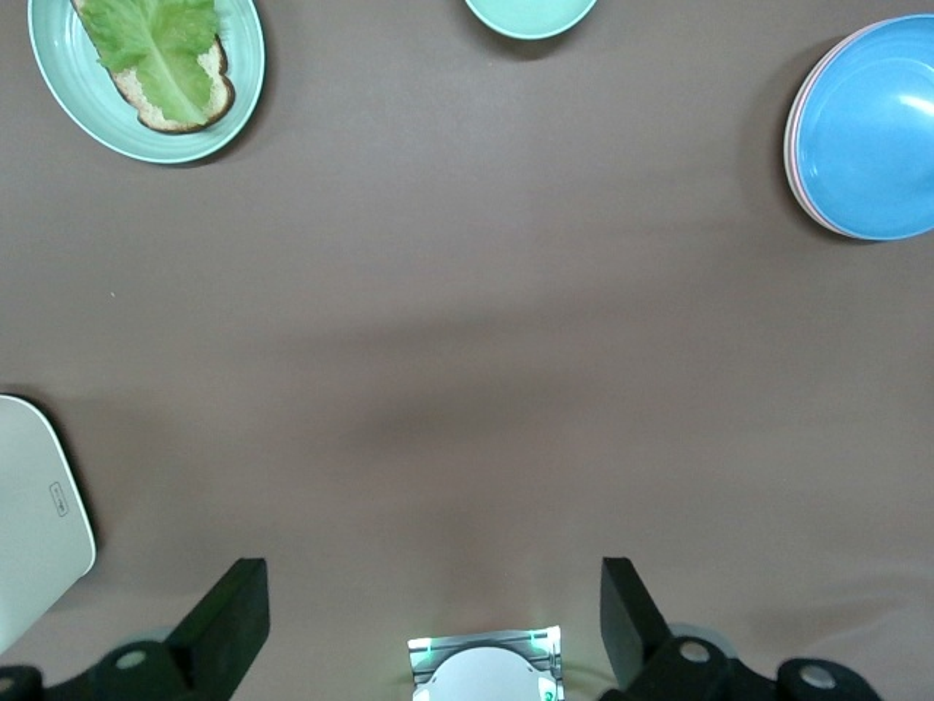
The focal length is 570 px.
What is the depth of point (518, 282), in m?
0.589
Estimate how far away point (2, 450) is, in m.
0.539
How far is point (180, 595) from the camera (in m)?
0.684
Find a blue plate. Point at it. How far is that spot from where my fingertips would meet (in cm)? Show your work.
Where the fingertips would meet: at (436, 570), depth ≈ 16.4 cm
Blue plate: at (864, 139), depth ≈ 55.1 cm
Forward = object depth - fingertip depth = 55.1 - 16.4 = 38.7 cm
Right of the fingertips ≈ 39.7 cm
Down from the fingertips ≈ -27.6 cm
Total distance = √(forward² + right² + down²) = √(38.7² + 39.7² + (-27.6)²) = 61.9 cm
